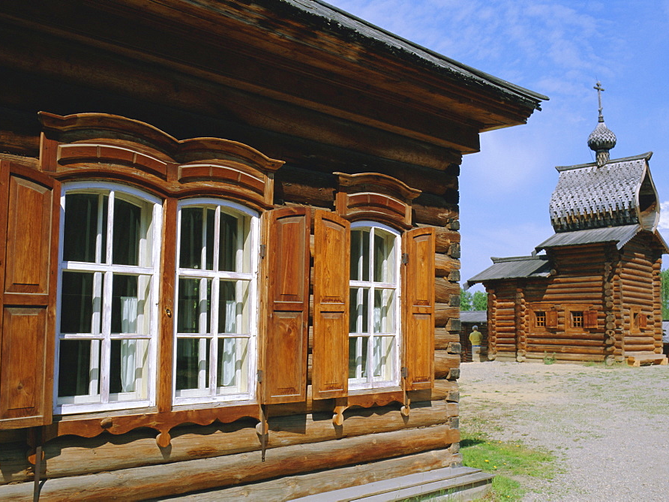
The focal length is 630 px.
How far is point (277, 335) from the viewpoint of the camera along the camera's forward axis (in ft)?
16.7

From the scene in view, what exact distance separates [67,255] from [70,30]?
61.0 inches

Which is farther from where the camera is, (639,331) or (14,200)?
(639,331)

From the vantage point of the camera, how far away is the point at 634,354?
944 inches

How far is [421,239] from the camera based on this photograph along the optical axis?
6301 millimetres

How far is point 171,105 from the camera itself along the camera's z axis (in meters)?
4.88

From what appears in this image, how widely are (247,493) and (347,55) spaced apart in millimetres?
3689

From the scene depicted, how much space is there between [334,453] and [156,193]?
8.96 ft

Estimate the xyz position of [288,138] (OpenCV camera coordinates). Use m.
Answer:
(-0.41, -0.99, 5.53)

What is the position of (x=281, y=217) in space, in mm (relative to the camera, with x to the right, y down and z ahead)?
(-434, -278, 5166)

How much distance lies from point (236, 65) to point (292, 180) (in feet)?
3.48

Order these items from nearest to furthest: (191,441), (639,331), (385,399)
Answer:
(191,441)
(385,399)
(639,331)

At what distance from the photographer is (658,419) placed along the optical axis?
1177cm

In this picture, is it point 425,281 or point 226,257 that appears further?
point 425,281

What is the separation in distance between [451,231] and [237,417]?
3169 mm

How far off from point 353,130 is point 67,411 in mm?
3502

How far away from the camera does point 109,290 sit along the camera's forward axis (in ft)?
14.4

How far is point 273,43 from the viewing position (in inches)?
199

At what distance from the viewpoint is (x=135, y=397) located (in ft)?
15.0

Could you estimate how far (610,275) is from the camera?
2369cm

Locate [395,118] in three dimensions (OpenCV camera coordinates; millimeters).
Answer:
(609, -1313, 6239)

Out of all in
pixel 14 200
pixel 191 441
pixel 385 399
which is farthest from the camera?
pixel 385 399

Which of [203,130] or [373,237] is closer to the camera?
[203,130]
